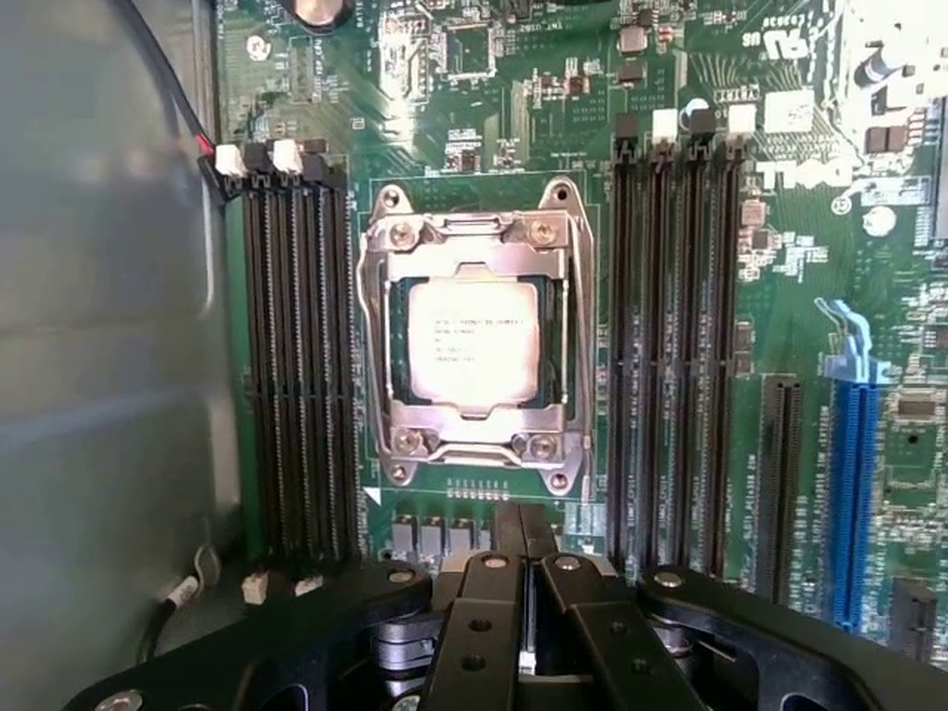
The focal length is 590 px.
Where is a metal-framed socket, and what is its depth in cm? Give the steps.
Location: (477, 334)
Edges: (366, 336), (594, 336)
Apparent size = 594 - 366 = 228 px
Real size ≈ 7.8 cm
Depth = focal length · real size / apparent size = 590 · 7.8 / 228 = 20.2 cm
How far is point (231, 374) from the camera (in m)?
0.216
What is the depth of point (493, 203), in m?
0.191
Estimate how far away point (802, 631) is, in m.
0.086
